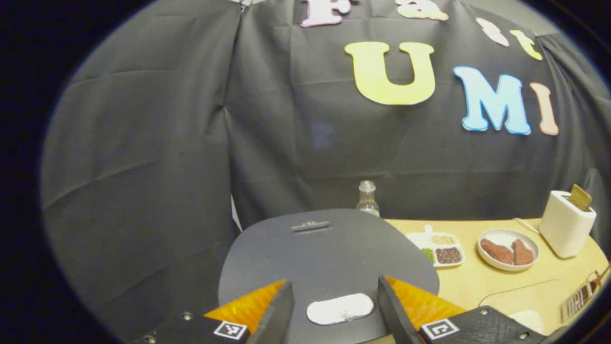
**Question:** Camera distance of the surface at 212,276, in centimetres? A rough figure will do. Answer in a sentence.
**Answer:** The depth at the surface at 212,276 is 67 centimeters.

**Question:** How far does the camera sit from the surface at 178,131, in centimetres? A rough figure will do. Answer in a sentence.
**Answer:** The image puts the surface at 178,131 at a depth of 62 centimeters.

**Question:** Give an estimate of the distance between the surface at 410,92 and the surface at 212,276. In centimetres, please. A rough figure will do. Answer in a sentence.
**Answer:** Measured in 3D, the distance from the surface at 410,92 to the surface at 212,276 is 112 centimeters.

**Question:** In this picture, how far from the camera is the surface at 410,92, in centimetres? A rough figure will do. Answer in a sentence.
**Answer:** In camera coordinates, the surface at 410,92 has a depth of 58 centimeters.

